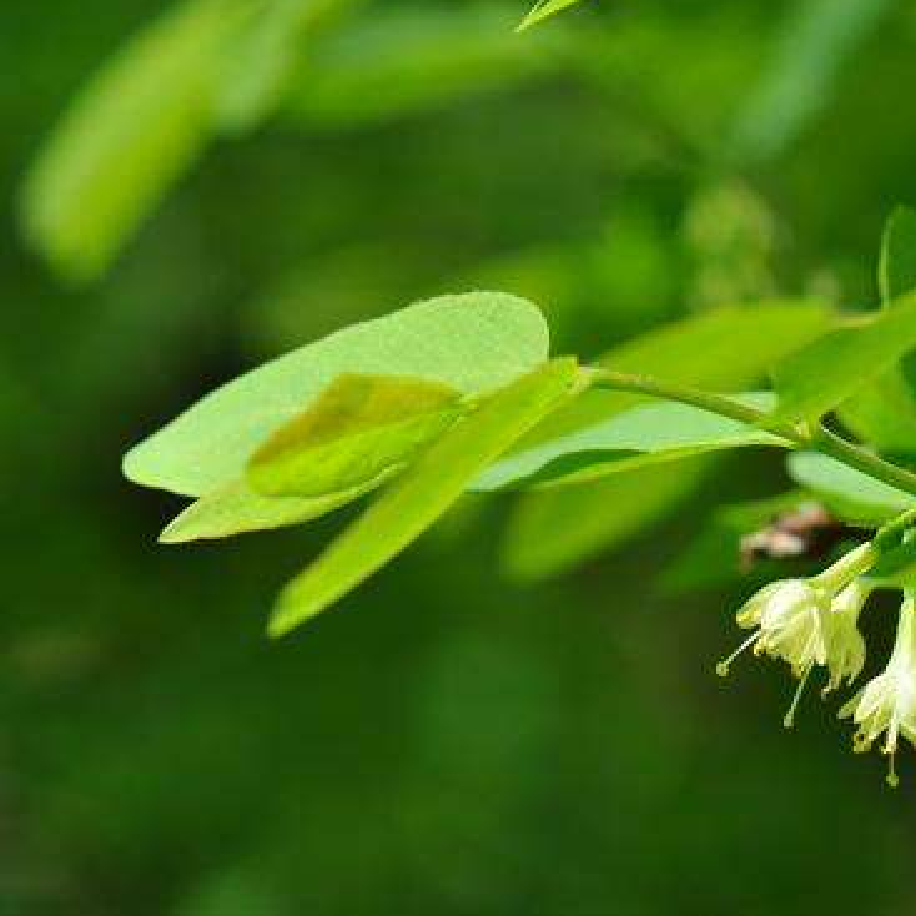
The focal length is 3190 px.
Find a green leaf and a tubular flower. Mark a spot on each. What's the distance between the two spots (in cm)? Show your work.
Green leaf: at (363, 348), depth: about 26.9 cm
Tubular flower: at (904, 697), depth: about 28.2 cm
Gap across the image: about 5.5 cm
Depth gap = 28.2 - 26.9 = 1.3 cm
Straight-line distance = sqrt(gap across the image^2 + depth gap^2) = sqrt(5.5^2 + 1.3^2) = 5.7 cm
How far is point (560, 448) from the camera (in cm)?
28.9
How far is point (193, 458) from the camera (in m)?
0.271
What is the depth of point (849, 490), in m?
0.294
